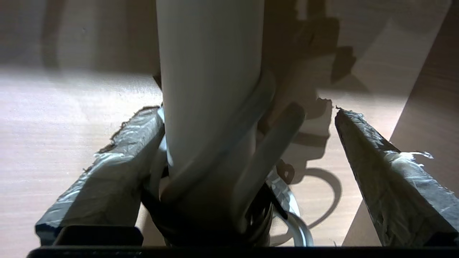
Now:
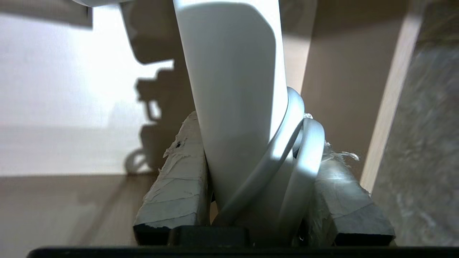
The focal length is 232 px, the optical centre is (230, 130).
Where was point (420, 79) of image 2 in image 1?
out of view
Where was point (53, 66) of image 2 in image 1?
out of view
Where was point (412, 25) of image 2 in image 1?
out of view
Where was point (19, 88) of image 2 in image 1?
out of view
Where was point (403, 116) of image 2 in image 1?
out of view
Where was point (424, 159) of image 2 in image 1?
out of view
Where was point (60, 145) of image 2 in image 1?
out of view
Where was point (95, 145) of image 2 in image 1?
out of view
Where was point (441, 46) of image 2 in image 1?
out of view
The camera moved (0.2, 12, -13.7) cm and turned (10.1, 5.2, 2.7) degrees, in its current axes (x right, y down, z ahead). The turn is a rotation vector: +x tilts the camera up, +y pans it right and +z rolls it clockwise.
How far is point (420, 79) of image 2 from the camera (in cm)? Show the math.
Same point in image 1: out of view, so can't triangulate
Estimated depth ≈ 28.1 cm
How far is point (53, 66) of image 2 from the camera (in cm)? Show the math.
Same point in image 1: out of view, so can't triangulate
Estimated depth ≈ 22.6 cm
